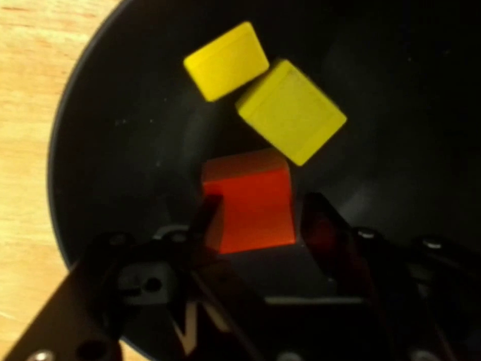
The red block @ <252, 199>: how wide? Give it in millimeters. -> 29 mm, roughly.
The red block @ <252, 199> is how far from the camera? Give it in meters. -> Depth: 0.153 m.
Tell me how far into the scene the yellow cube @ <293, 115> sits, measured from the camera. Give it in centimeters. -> I'd say 14.4 cm.
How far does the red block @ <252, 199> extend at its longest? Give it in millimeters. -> About 41 mm, I think.
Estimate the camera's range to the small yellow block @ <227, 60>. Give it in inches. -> Roughly 5.3 in.
